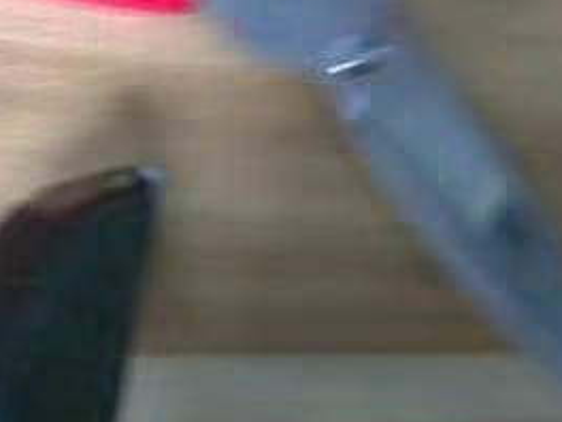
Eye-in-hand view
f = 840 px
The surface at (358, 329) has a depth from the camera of 12 centimetres.
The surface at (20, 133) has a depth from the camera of 11 centimetres.
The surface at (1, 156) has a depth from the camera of 11 centimetres.
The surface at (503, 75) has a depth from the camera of 12 centimetres.
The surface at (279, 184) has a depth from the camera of 12 centimetres.
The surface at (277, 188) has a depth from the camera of 12 centimetres.
